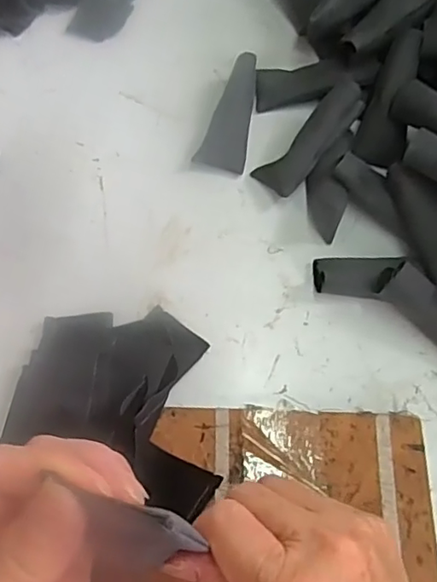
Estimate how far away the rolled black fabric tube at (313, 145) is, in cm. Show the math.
Opposite edges: (361, 89), (268, 187)
Actual size ≈ 11.1 cm
Apparent size = sqrt((361 - 268)^2 + (187 - 89)^2) = 135 px
Focal length ≈ 570 px
Distance = focal length * actual size / apparent size = 570 * 11.1 / 135 = 46.9 cm
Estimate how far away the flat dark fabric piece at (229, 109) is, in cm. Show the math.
Opposite edges: (247, 52), (217, 169)
Actual size ≈ 10.5 cm
Apparent size = sqrt((247 - 217)^2 + (169 - 52)^2) = 121 px
Distance = focal length * actual size / apparent size = 570 * 10.5 / 121 = 49.5 cm
